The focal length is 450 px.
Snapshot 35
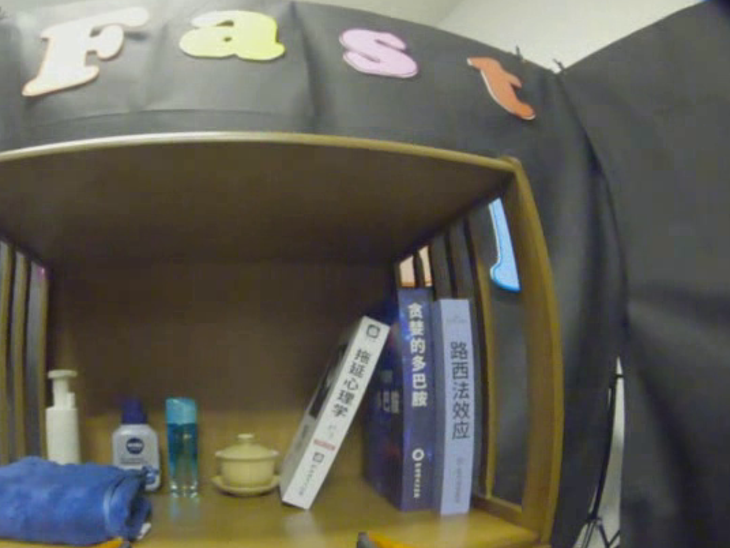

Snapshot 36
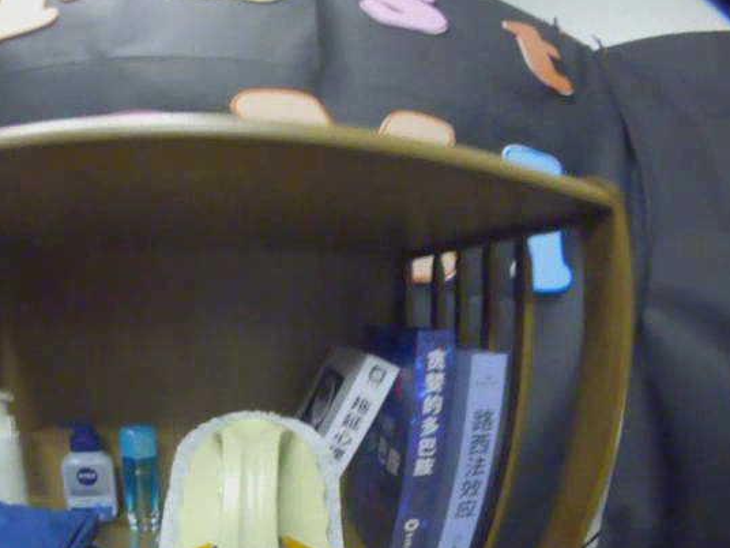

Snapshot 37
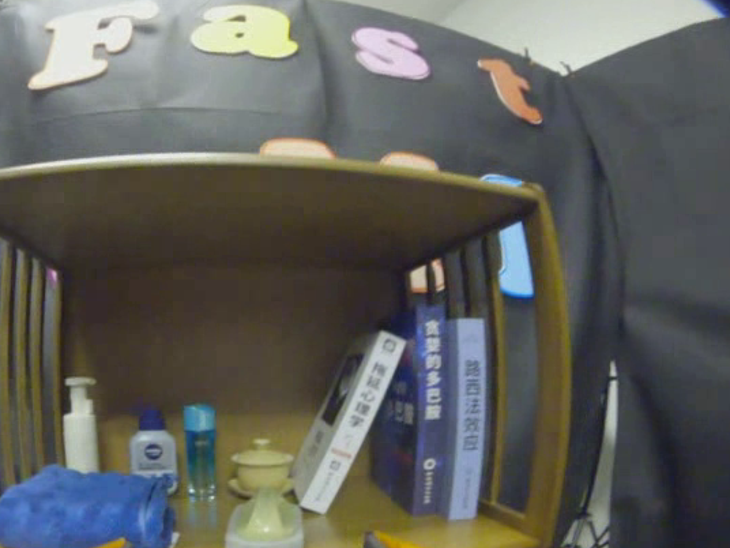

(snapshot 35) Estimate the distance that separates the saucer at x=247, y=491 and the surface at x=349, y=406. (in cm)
17.5 cm
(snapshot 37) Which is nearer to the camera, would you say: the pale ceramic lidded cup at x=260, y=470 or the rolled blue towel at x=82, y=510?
the rolled blue towel
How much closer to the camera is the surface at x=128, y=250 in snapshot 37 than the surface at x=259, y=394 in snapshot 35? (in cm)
9.3 cm
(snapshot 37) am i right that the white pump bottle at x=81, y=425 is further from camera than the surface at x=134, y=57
nope
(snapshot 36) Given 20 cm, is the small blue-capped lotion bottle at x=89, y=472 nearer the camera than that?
nope
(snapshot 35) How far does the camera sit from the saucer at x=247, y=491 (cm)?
45.2 cm
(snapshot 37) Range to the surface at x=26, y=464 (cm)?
34.7 cm
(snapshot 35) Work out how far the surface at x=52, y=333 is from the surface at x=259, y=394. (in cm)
33.3 cm
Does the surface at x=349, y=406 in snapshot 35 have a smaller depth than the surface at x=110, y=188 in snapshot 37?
nope
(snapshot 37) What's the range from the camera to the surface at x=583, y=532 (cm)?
103.9 cm
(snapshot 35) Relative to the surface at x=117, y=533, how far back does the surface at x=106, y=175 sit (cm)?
8.3 cm
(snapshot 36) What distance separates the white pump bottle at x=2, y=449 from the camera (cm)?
32.0 cm
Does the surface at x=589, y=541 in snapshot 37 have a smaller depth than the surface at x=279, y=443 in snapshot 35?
nope
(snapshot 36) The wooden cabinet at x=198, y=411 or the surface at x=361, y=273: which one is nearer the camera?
the wooden cabinet at x=198, y=411
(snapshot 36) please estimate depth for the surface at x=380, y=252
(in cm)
54.6 cm
